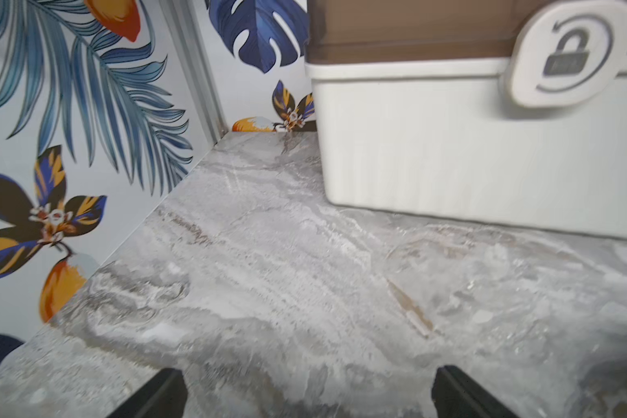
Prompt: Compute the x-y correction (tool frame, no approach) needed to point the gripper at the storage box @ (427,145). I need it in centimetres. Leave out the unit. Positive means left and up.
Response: [-9.3, +4.6]

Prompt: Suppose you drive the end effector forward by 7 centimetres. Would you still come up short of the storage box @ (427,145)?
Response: Yep

